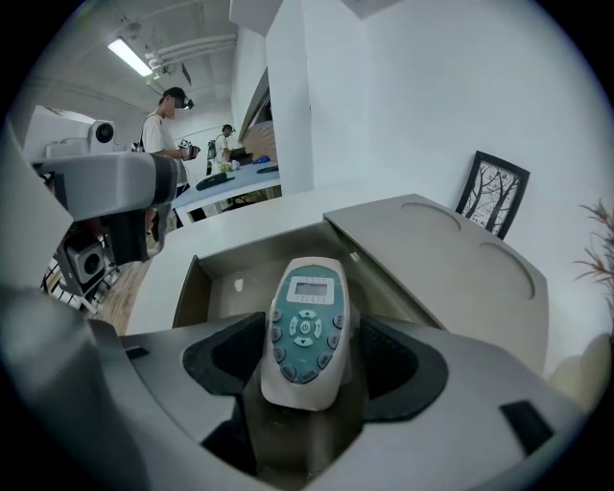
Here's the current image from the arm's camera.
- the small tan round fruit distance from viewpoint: Not in the image
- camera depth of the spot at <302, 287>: 9.5 centimetres
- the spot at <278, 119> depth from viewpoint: 48.3 centimetres
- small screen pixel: <311, 289>
